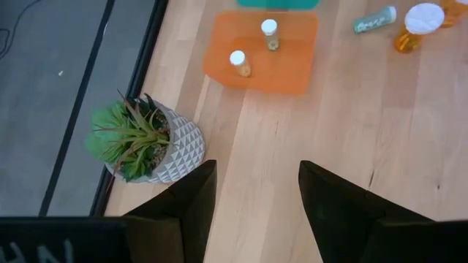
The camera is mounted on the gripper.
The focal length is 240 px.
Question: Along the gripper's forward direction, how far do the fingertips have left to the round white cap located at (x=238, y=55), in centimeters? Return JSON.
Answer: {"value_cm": 33.6}

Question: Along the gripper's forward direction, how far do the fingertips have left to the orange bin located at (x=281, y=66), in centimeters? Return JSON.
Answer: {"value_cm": 37.3}

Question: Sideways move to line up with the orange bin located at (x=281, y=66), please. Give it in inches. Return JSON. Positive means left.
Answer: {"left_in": -3.0}

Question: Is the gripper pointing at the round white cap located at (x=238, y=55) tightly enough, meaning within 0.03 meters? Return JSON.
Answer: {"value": false}

